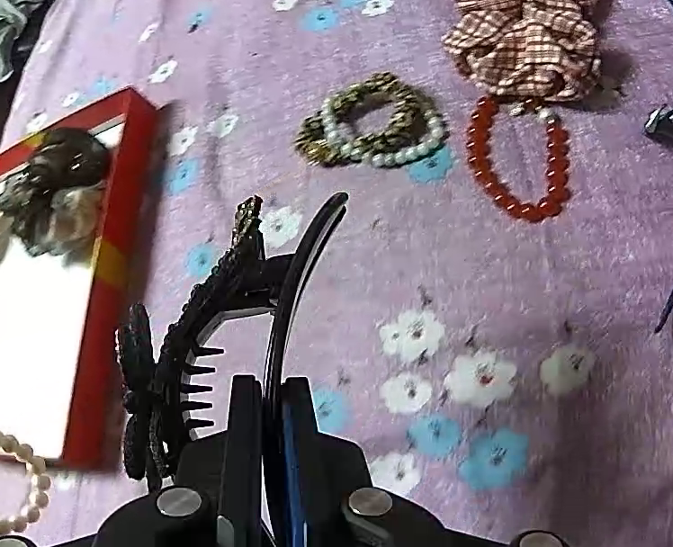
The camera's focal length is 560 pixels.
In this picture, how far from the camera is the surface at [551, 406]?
Approx. 19.4 cm.

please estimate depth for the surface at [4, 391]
Approx. 34.3 cm.

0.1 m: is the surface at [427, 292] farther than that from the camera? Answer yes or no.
Yes.

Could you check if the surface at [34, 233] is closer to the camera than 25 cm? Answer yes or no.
No.

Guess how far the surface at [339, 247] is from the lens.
Approx. 26.7 cm.

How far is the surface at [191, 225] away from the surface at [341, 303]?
Approx. 11.9 cm.

